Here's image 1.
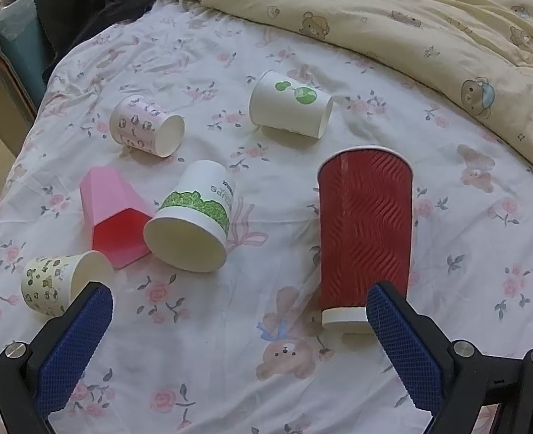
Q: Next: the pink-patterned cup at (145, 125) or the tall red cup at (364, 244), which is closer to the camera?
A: The tall red cup.
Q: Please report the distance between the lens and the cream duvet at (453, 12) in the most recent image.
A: About 40.3 centimeters.
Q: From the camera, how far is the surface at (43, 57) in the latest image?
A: About 46.9 centimeters.
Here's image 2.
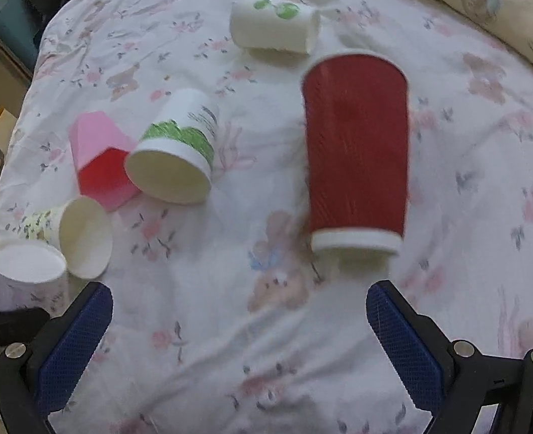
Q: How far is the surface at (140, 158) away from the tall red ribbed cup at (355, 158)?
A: About 15.1 centimeters.
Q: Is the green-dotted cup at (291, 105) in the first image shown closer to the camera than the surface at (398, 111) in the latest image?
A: No.
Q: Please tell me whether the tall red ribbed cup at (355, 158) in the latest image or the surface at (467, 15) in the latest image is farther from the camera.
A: The surface at (467, 15) in the latest image.
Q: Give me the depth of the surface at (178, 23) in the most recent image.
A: About 37.0 centimeters.
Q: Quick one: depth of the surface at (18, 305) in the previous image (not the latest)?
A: About 23.5 centimeters.
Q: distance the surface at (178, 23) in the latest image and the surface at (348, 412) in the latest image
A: About 48.3 centimeters.
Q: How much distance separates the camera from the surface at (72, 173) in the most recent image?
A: About 30.3 centimeters.
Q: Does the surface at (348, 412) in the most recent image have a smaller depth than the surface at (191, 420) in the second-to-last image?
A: Yes.
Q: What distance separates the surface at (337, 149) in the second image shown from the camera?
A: About 18.5 centimeters.
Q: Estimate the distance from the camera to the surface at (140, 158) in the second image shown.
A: About 21.3 centimeters.
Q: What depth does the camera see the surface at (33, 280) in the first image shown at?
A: About 20.2 centimeters.
